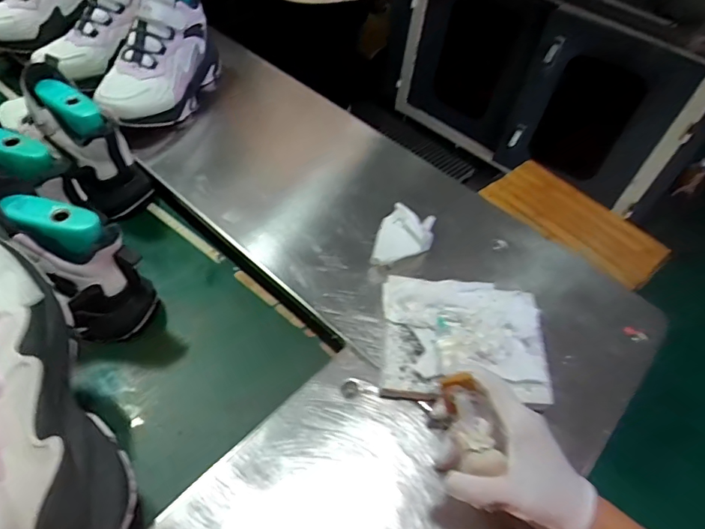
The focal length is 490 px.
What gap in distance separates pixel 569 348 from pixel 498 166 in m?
1.349

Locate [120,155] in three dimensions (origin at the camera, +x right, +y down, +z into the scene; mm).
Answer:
(-269, -126, 563)

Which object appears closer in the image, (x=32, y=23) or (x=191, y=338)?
(x=191, y=338)

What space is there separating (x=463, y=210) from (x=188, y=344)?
0.364 m

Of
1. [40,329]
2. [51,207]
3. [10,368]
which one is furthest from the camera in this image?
[51,207]

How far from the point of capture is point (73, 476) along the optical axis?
328 mm

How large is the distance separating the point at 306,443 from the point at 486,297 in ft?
0.748

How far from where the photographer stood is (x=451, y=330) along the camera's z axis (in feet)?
1.554

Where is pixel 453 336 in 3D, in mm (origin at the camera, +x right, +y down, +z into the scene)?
(97, 70, 467)

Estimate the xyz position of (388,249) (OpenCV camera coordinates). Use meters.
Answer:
(0.042, -0.018, 0.568)

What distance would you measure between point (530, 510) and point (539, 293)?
0.261 metres

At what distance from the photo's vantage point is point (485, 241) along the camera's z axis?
609 mm

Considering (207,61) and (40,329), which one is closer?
(40,329)

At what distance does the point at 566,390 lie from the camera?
0.470 meters

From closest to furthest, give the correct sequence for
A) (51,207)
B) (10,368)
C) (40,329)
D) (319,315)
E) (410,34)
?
(10,368) < (40,329) < (51,207) < (319,315) < (410,34)

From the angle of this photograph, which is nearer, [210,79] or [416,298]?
[416,298]

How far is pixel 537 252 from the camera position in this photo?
0.600 metres

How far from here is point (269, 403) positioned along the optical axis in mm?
479

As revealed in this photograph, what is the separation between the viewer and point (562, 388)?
0.469 meters

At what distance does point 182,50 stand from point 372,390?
20.55 inches

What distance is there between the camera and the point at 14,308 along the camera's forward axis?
1.138 ft

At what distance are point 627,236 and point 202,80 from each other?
2.824 feet

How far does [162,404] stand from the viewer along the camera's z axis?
0.461 metres
